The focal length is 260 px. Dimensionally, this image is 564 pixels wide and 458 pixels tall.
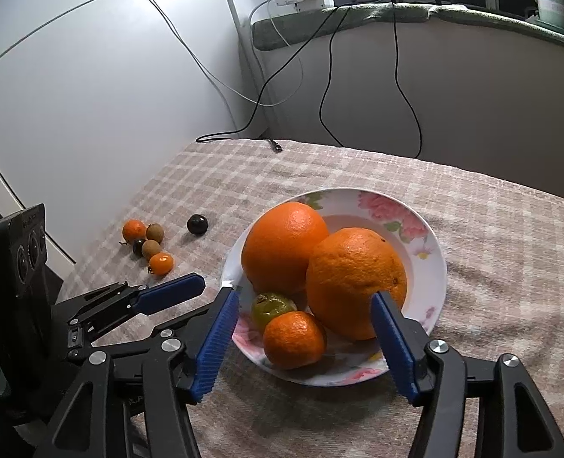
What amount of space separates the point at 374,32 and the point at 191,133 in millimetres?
443

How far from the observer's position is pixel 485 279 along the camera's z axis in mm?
173

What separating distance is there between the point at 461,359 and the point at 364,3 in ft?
1.930

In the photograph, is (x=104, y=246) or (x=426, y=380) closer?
(x=426, y=380)

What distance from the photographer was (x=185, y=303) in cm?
24.3

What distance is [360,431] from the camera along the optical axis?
13.2 cm

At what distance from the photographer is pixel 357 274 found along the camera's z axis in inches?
5.46

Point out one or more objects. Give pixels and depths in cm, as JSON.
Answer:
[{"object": "small mandarin", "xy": [294, 340], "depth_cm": 13.7}]

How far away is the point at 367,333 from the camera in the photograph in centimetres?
14.8

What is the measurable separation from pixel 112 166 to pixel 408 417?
1.786 ft

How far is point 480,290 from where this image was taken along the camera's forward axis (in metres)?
0.169

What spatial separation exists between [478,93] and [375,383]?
530 millimetres

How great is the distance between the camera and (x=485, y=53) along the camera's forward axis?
0.958ft

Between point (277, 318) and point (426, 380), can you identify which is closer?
point (426, 380)

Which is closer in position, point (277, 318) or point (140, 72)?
point (277, 318)

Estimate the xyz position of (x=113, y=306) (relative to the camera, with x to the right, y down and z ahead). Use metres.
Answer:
(-0.121, 0.055, 0.155)

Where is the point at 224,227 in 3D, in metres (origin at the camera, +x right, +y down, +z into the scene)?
(-0.069, -0.002, 0.309)

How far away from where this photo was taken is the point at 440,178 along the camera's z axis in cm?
26.7
